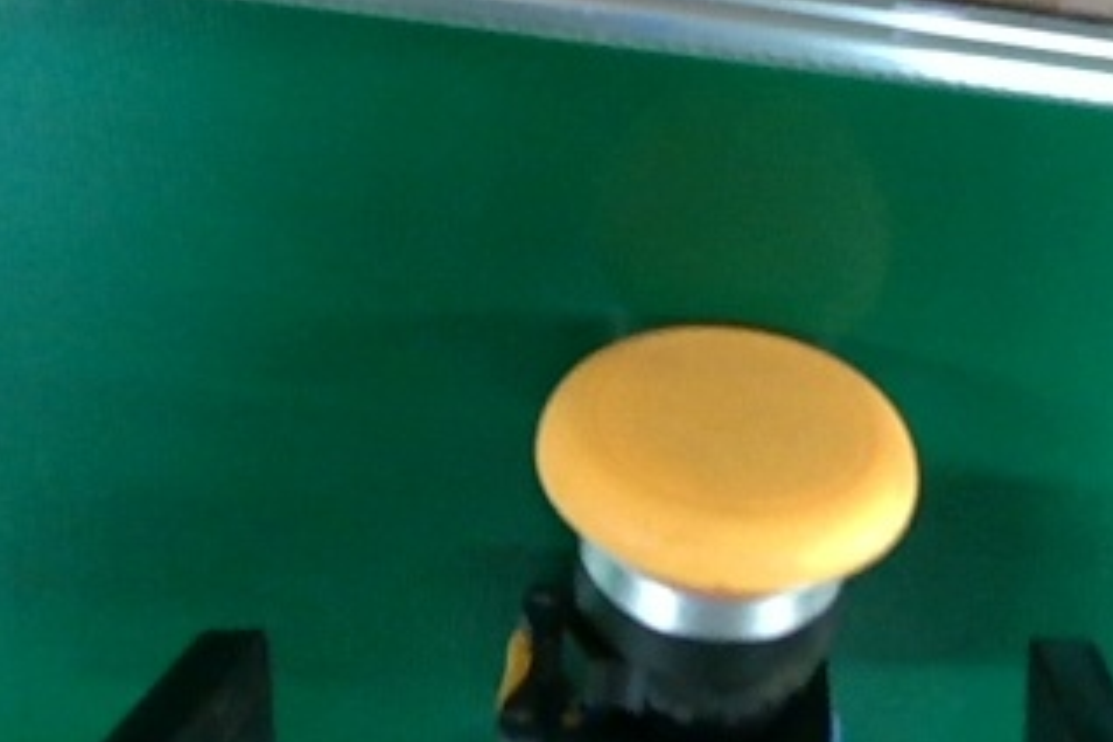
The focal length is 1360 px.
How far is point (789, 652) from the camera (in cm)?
13.9
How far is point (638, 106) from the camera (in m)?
0.141
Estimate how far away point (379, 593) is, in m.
0.164
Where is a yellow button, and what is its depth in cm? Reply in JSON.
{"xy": [729, 460], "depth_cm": 13.7}
